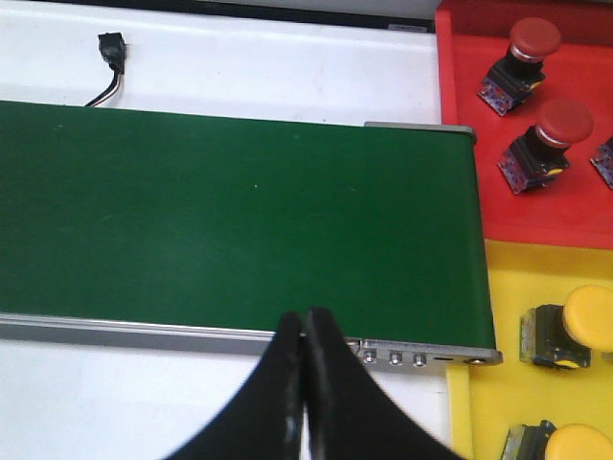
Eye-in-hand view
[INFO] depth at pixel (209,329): 10.6in
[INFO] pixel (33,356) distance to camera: 12.8in
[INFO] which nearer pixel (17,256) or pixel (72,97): Pixel (17,256)
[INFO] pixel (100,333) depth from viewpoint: 11.1in
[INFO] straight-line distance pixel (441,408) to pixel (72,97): 15.5in
